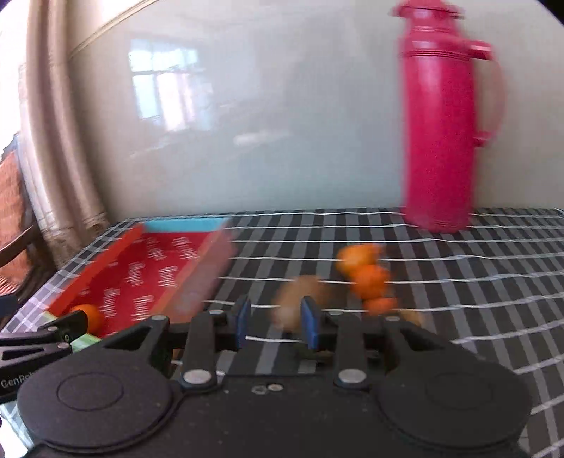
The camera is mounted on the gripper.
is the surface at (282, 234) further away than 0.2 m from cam yes
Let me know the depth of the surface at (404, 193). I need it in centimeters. That's 45.4 cm.
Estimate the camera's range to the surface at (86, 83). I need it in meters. Roughly 0.481 m.
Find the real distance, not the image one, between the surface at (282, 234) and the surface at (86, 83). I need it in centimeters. Around 67.5 cm, point to point.
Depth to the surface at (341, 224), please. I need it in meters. Maybe 0.427 m.
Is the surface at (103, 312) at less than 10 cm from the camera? no
